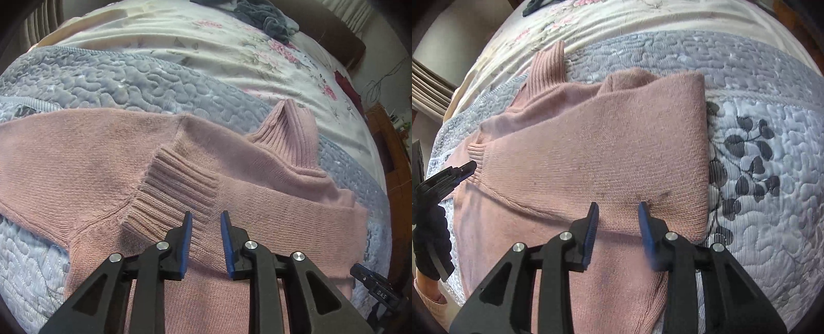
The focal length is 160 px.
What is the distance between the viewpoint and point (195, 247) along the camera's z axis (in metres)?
0.135

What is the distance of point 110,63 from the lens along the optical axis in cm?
17.4

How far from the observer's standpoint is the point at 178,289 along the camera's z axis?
0.114 metres

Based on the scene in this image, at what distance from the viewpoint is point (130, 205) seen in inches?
4.67

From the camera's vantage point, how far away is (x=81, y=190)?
4.52 inches

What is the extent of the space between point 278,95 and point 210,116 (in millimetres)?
188

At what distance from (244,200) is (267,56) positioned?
46.9 centimetres

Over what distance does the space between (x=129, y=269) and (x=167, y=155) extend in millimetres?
101

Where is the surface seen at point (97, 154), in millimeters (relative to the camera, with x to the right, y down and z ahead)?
(-110, -21, 132)

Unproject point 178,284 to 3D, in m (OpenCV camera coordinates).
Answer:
(-0.025, 0.099, 0.116)

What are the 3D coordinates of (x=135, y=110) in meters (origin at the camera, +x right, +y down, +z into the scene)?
(-0.088, -0.080, 0.171)

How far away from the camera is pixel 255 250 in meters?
0.073

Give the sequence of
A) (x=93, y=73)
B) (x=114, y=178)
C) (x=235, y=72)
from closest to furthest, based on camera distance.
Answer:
(x=114, y=178)
(x=93, y=73)
(x=235, y=72)

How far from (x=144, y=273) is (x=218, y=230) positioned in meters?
0.104

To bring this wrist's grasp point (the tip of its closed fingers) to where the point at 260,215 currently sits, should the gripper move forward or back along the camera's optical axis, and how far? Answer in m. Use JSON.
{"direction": "forward", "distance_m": 0.040}

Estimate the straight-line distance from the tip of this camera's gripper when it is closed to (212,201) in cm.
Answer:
2.8

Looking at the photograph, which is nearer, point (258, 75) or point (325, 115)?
point (258, 75)

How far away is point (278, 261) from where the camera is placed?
0.231 feet

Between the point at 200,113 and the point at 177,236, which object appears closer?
the point at 177,236

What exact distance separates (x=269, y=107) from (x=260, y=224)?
0.215 m

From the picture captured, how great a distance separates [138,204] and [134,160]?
4.9cm

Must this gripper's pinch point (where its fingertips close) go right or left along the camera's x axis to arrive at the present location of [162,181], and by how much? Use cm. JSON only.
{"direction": "left", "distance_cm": 3.8}

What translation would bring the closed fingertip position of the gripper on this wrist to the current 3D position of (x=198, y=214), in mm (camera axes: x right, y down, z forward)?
(-7, 3, 17)

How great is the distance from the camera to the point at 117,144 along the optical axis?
0.474 feet

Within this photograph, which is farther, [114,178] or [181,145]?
[181,145]

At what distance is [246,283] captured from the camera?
0.134 m

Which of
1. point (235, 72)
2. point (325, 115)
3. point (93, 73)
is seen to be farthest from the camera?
point (325, 115)
